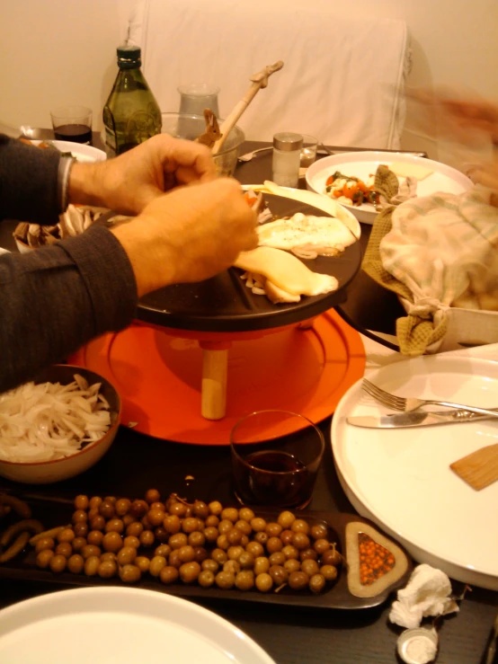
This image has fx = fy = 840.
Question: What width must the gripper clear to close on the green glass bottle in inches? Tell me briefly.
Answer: The green glass bottle: about 3.3 inches.

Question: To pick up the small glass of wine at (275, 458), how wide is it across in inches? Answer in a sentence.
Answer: That'd be about 3.7 inches.

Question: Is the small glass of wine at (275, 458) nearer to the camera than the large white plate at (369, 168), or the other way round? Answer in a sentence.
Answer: The nearer one is the small glass of wine.

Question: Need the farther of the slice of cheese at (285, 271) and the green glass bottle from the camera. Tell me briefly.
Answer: the green glass bottle

